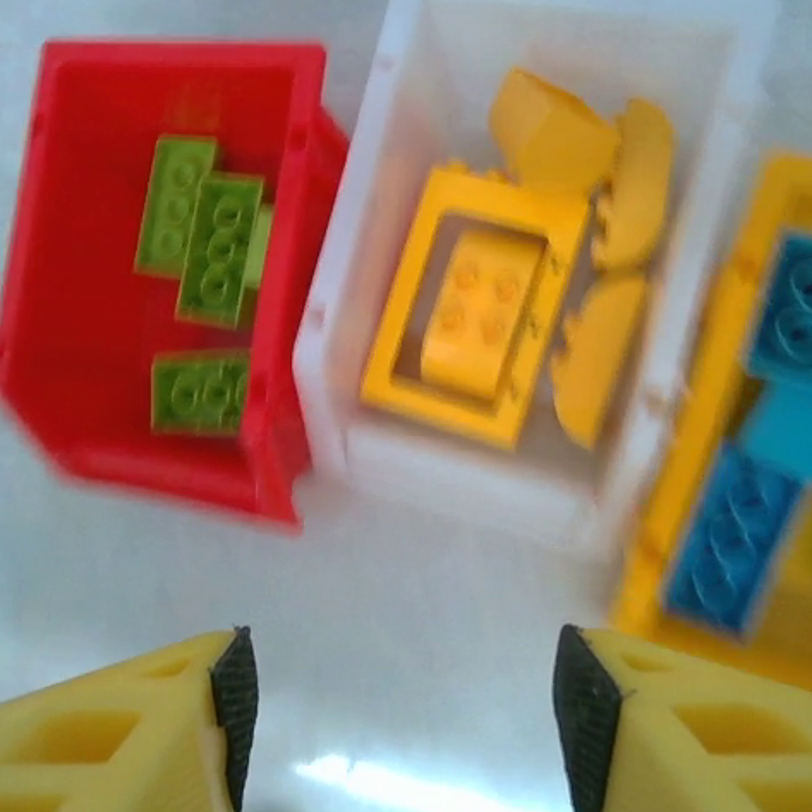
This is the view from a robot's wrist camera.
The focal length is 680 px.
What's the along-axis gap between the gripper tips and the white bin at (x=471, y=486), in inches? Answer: ~5.7 in
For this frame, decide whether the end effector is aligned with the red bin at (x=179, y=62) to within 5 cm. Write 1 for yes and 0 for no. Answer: 0
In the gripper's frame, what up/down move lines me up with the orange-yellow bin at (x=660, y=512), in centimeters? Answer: Down: 4.3 cm
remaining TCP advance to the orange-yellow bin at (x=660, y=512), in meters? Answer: ~0.098 m
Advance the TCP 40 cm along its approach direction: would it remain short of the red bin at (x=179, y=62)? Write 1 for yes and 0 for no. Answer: 0
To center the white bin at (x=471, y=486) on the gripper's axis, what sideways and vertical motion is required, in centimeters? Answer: Right: 2.6 cm / down: 6.3 cm
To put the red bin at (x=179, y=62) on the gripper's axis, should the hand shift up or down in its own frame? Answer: Up
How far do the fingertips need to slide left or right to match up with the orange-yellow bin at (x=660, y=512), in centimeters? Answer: Right: 7.7 cm
